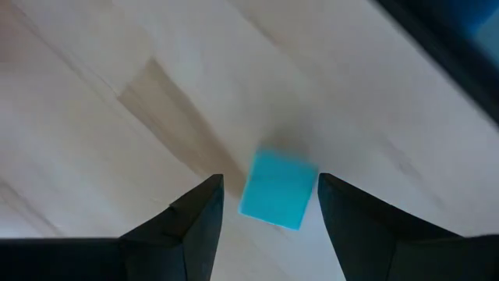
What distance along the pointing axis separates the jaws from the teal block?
5 millimeters
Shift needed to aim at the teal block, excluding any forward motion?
right 3 millimeters, down 5 millimeters
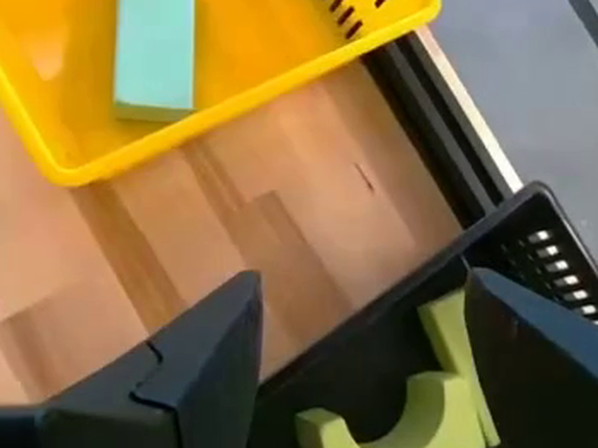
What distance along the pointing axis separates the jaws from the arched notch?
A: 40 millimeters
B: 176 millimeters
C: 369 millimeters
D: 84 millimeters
D
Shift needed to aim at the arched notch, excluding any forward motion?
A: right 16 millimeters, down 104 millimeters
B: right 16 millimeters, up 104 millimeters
A
